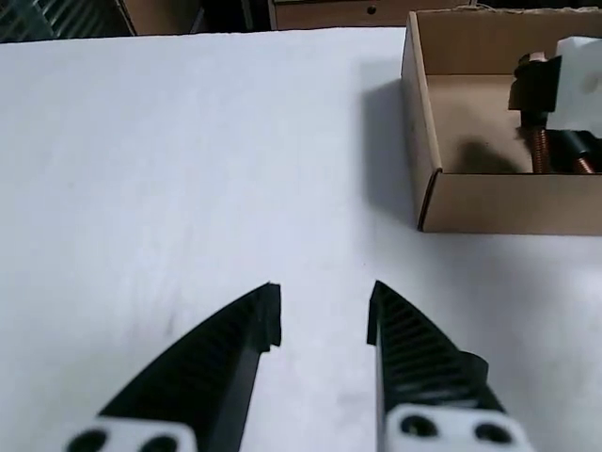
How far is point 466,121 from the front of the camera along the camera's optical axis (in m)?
0.30

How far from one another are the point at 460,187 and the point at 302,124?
0.14 meters

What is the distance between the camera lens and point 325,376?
0.660 ft

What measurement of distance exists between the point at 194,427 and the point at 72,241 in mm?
219

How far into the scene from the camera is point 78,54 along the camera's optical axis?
0.39 metres

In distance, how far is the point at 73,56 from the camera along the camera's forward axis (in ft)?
1.26

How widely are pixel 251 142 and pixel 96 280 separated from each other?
0.445 ft

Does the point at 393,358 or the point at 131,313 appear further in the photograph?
the point at 131,313

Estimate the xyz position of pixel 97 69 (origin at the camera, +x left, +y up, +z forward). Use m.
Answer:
(0.177, 0.136, 0.370)

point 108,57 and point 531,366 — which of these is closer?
point 531,366

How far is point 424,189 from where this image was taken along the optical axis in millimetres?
227

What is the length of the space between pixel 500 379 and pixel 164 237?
0.20 m

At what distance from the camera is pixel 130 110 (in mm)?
333

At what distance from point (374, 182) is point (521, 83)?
0.10 metres

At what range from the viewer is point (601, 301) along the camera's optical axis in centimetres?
21.6

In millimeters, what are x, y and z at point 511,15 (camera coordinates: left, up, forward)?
(-145, 145, 293)

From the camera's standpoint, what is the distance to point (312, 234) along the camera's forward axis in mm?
252

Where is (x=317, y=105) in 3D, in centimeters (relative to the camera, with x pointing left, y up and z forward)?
(-1.2, 9.1, 32.4)

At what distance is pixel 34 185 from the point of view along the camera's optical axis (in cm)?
28.9

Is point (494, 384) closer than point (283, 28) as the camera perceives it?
Yes

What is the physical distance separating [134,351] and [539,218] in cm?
22.3

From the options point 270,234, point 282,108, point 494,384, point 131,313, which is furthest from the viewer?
point 282,108

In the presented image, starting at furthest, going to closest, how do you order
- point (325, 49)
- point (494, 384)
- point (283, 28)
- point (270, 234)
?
point (283, 28)
point (325, 49)
point (270, 234)
point (494, 384)
